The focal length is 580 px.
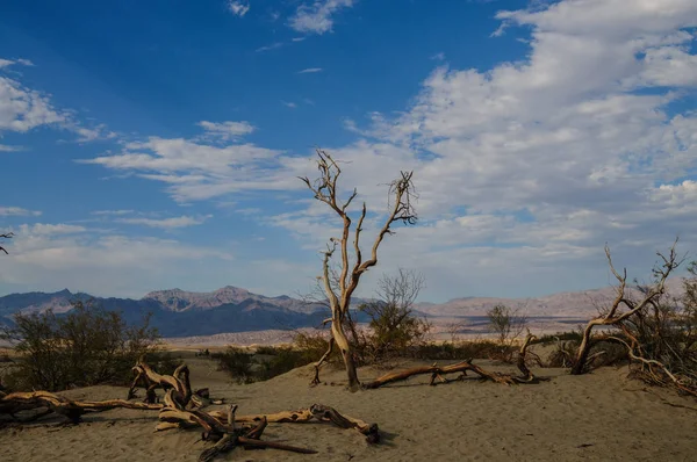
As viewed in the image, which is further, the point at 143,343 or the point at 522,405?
the point at 143,343

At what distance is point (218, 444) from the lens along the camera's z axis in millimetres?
9461

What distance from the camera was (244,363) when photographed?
93.5 ft

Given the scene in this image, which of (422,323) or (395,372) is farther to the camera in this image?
(422,323)

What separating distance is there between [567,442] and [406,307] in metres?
10.7

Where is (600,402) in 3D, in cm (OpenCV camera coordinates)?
(602, 410, 1379)

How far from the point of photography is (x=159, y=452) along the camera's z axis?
10070 mm

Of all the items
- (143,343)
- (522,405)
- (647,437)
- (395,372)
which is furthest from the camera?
(143,343)

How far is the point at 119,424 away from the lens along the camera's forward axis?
1235 centimetres

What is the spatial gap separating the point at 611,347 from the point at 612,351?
434mm

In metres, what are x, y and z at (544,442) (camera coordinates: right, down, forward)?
(3.55, 3.84, 10.45)

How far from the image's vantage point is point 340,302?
16.5m

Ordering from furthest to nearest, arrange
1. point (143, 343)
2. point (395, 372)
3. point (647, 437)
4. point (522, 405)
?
point (143, 343) → point (395, 372) → point (522, 405) → point (647, 437)

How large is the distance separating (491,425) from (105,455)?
733 cm

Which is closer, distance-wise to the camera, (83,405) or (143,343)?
(83,405)

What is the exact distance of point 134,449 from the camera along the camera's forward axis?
10359 mm

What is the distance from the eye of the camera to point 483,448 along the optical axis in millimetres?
10008

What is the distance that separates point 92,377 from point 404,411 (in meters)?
11.3

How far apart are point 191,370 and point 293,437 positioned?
64.3 ft

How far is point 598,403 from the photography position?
44.9 feet

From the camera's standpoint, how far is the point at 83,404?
41.0 ft

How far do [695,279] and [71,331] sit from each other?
21.5 m

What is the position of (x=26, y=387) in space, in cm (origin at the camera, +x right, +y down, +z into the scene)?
(-1002, 486, 1791)
